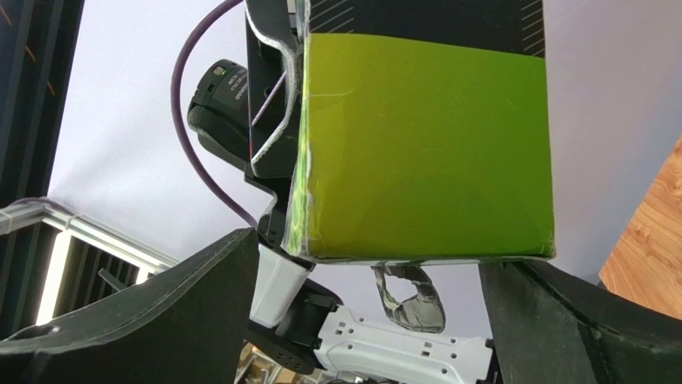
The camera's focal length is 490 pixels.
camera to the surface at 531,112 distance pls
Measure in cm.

The depth of the surface at 531,112 is 10.1 cm.

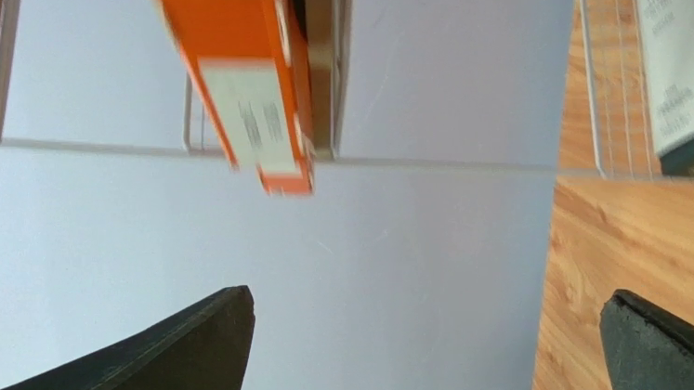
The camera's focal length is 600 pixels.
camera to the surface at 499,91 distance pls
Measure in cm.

The depth of the surface at 499,91 is 63.9 cm.

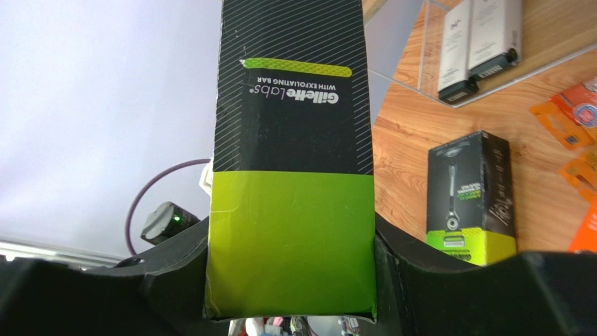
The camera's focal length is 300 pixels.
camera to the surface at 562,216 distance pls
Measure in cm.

The depth of the surface at 562,216 is 33.4 cm.

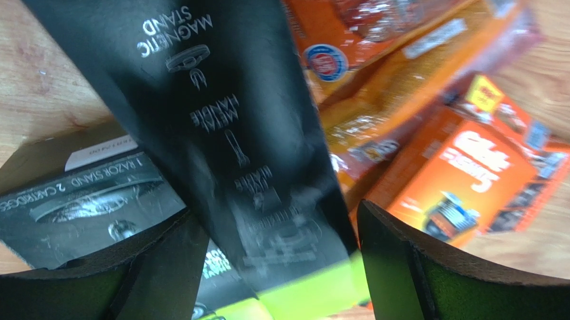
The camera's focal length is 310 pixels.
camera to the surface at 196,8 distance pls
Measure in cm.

The depth of the surface at 196,8 is 7.5 cm.

